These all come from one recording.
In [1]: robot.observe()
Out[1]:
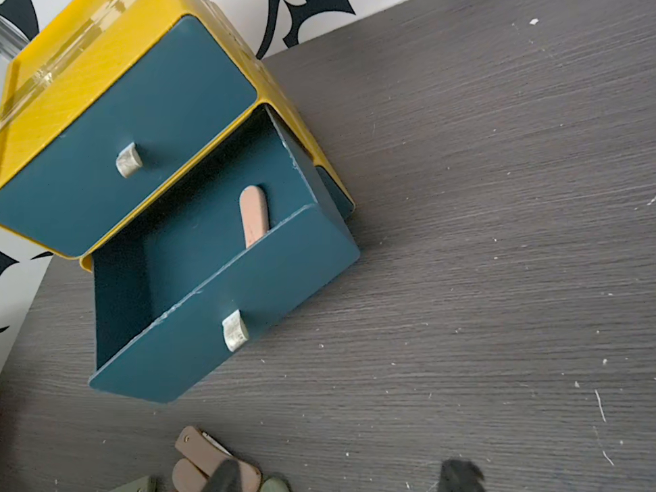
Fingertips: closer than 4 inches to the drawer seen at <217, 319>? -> No.
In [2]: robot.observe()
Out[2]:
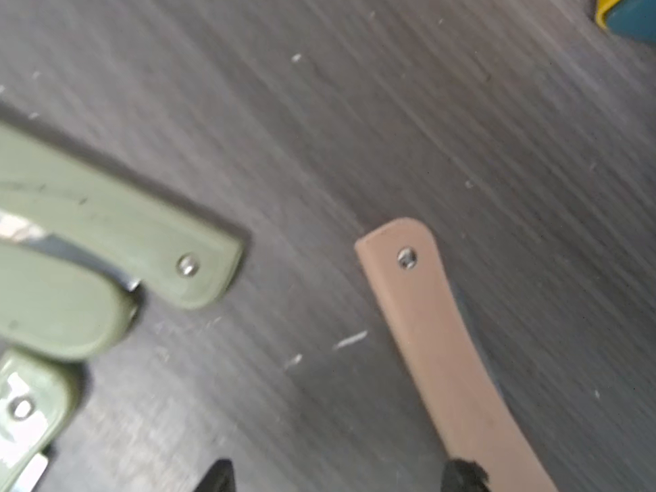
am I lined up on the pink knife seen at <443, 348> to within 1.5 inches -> Yes.
